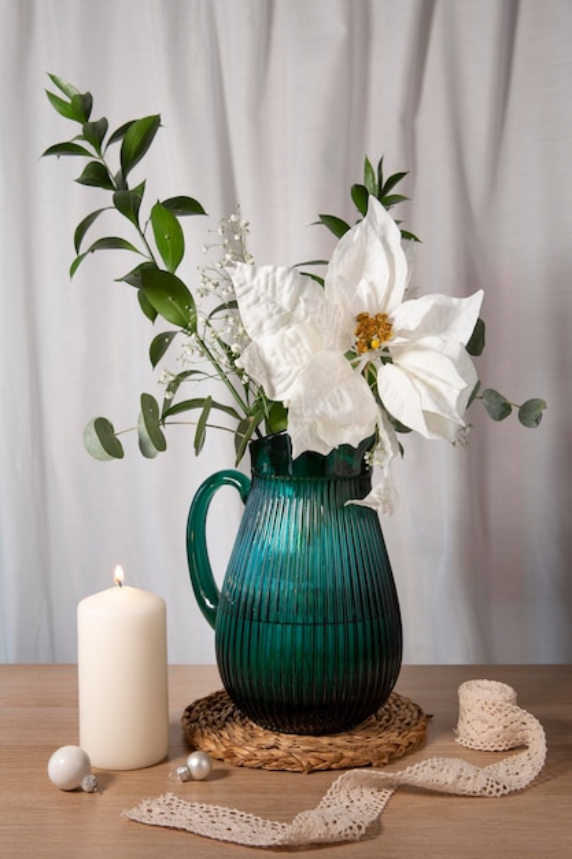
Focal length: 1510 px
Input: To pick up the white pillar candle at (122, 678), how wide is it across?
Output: 6.8 cm.
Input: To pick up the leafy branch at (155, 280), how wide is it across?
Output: 14.0 cm.
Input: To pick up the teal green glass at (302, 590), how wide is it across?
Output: 15.2 cm.
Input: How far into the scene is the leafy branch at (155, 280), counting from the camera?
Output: 118.7 cm.
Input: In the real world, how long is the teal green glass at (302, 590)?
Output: 23.7 cm.
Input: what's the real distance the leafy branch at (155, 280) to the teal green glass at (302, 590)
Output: 26.9 cm.
